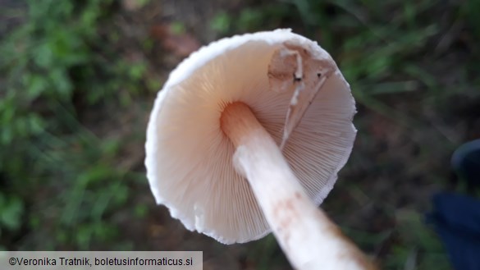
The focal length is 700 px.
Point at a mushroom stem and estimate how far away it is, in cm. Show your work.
Pixel: (285, 199)
Opposite edges: (225, 108), (336, 269)
Span in pixels = sqrt((336 - 225)^2 + (269 - 108)^2) = 196 px
True span: about 6.2 cm
Depth = focal length * true span / span in pixels = 700 * 6.2 / 196 = 22.1 cm
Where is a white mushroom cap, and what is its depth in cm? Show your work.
Pixel: (211, 153)
Opposite edges: (153, 194), (336, 66)
Span in pixels = sqrt((336 - 153)^2 + (194 - 66)^2) = 223 px
True span: about 8.0 cm
Depth = focal length * true span / span in pixels = 700 * 8.0 / 223 = 25.1 cm
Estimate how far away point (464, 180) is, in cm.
33.2
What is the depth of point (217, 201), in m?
0.264
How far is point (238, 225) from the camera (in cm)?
27.0
